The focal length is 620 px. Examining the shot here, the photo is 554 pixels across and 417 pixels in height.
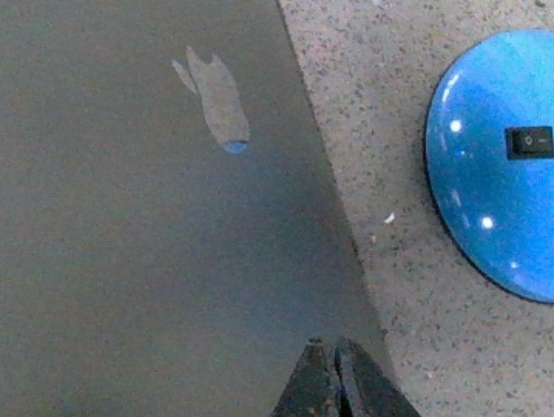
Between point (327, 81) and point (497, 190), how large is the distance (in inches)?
3.59

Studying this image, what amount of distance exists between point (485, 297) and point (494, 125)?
0.080 metres

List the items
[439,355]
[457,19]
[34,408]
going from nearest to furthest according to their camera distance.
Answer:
[34,408]
[439,355]
[457,19]

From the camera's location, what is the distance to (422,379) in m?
0.268

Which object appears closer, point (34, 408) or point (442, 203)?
point (34, 408)

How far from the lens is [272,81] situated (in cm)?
25.1

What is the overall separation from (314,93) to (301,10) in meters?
0.041

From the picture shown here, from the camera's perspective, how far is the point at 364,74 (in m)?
0.290

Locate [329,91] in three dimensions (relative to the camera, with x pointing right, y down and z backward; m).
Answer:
(0.024, -0.053, -0.281)

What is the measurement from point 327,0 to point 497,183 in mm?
115

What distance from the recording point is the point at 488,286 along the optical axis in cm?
29.0

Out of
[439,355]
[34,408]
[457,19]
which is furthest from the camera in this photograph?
[457,19]

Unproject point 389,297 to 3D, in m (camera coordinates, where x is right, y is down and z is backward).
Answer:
(0.049, 0.039, -0.270)

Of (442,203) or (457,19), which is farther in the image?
(457,19)

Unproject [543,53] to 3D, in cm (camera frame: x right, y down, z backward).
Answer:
(13.3, -7.7, -30.8)

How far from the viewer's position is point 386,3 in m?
0.303

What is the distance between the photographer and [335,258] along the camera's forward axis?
0.815 ft

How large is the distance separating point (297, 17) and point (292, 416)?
0.235 metres

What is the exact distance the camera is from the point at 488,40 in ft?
1.012

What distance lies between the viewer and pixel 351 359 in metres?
0.091

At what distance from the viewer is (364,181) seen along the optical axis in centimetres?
27.8
